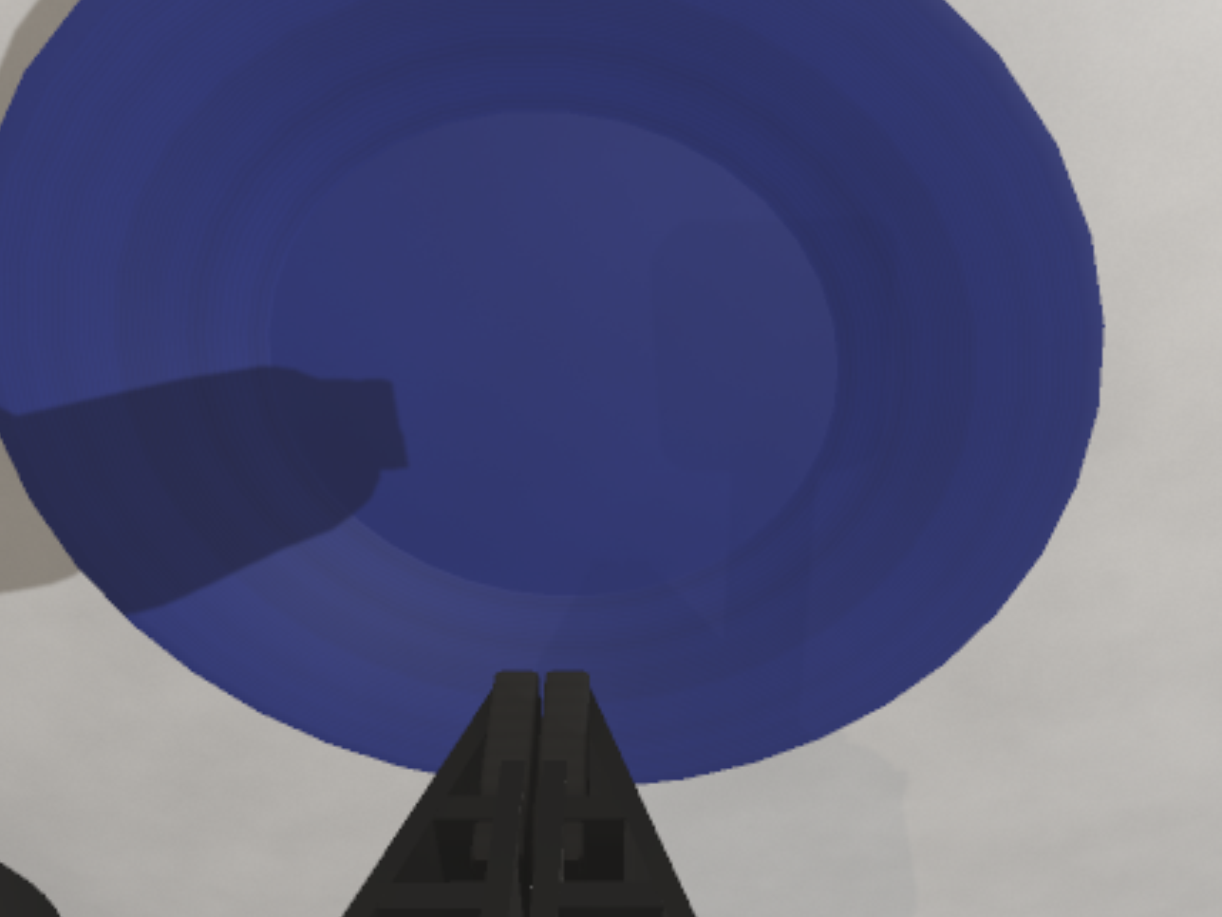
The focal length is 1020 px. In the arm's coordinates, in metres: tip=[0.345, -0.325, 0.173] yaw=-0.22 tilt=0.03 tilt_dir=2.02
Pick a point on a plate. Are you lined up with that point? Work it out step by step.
Plate: at (536, 314)
Spot straight below the gripper: (578, 393)
Offset right in the image: about -0.007 m
Offset up in the image: about 0.017 m
Image right, in the arm's axes = (cos(yaw), sin(yaw)) = (cos(-0.22), sin(-0.22)) = (0.976, -0.218)
Image up, in the arm's axes = (-sin(yaw), cos(yaw)) = (0.218, 0.976)
Move = offset right * image right + offset up * image up = -0.007 * (0.976, -0.218) + 0.017 * (0.218, 0.976) = (-0.003, 0.018) m
Target = tip + move = (0.345, -0.325) + (-0.003, 0.018) = (0.342, -0.307) m
Distance to move = sqrt((-0.003)^2 + 0.018^2) = 0.018 m
Lined up (within 0.02 m)? 0.018 < 0.02, so yes
